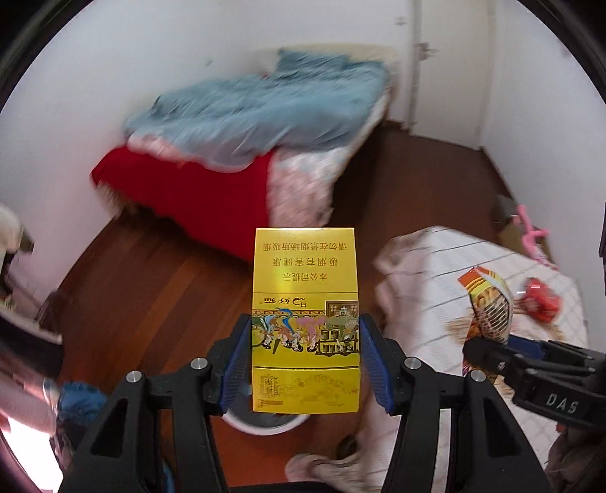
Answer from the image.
The yellow pack has a width of five centimetres.
The estimated depth of the yellow pack from the camera is eleven centimetres.
